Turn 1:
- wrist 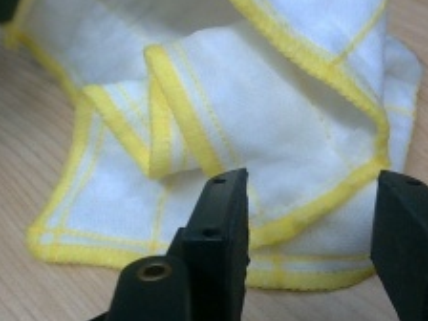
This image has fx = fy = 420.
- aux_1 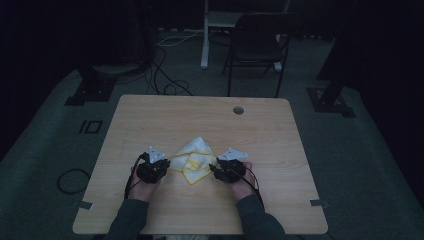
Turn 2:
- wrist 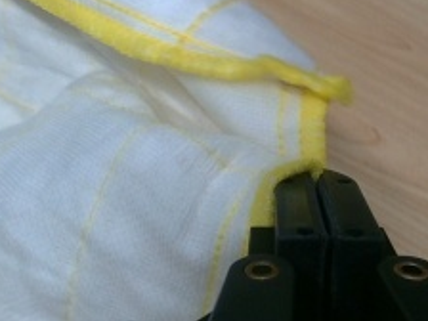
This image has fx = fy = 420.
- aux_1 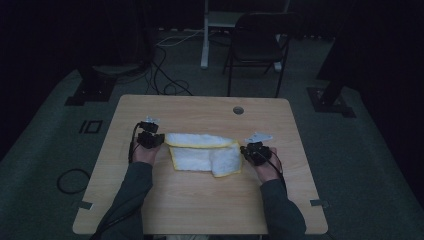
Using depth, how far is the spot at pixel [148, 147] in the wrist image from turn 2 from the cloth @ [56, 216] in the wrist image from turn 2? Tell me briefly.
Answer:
Just about 1.4 in.
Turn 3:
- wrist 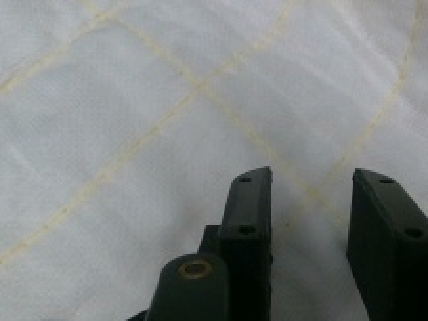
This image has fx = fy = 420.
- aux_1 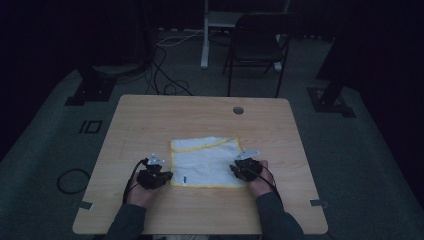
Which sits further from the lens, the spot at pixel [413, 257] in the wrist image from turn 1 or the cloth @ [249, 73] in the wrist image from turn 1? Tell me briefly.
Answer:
The cloth @ [249, 73] in the wrist image from turn 1 lies farther out.
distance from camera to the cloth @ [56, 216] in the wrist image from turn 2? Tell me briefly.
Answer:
The camera is 5.6 in from the cloth @ [56, 216] in the wrist image from turn 2.
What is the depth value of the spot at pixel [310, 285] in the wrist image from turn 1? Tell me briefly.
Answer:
About 5.4 in from the camera.
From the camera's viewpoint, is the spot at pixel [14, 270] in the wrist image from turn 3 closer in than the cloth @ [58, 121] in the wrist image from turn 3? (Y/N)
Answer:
Y
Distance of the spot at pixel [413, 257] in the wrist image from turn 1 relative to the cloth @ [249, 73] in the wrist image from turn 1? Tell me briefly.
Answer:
Roughly 3.7 in.
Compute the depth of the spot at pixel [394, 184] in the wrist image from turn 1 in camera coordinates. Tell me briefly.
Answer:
About 3.5 in.
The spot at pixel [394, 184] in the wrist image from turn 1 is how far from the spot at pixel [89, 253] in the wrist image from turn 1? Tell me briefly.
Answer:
Straight line: 4.4 in.
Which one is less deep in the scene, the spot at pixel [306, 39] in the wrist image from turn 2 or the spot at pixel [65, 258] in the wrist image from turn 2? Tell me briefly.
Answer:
The closer one is the spot at pixel [65, 258] in the wrist image from turn 2.
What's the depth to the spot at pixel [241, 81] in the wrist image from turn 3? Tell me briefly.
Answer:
Looks like 5.5 in.
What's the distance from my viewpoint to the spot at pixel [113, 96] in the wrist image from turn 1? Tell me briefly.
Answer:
Roughly 6.5 in.
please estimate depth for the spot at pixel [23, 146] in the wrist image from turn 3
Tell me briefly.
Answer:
It's about 5.6 in away.
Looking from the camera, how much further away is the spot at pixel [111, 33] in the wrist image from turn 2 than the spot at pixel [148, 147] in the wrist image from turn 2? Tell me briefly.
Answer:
Something like 1.4 in.
